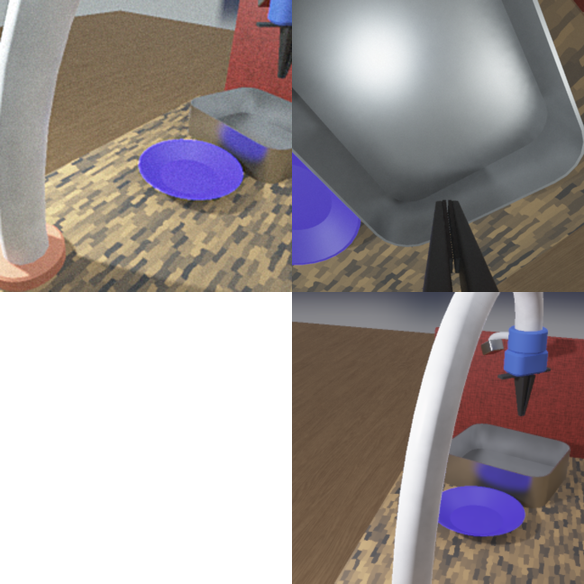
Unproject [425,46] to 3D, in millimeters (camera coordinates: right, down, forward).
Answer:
(-11, -88, 235)

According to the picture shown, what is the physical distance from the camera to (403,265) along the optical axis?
372 millimetres

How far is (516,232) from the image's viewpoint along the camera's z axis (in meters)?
0.358

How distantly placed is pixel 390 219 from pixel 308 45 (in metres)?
0.184

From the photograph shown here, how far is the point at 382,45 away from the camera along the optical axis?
0.232 metres

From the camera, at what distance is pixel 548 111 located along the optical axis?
271 millimetres

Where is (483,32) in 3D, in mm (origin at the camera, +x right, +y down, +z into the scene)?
(40, -99, 234)

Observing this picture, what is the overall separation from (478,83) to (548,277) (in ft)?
4.999

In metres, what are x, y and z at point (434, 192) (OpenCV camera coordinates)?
(-0.004, 0.054, 0.312)

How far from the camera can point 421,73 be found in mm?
246

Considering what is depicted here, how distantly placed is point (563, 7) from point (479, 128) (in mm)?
127

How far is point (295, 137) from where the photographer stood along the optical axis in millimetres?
210

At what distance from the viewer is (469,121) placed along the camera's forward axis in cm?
27.3

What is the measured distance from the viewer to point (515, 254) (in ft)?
1.239

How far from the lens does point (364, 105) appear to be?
256 mm

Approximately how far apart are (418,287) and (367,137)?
256 millimetres
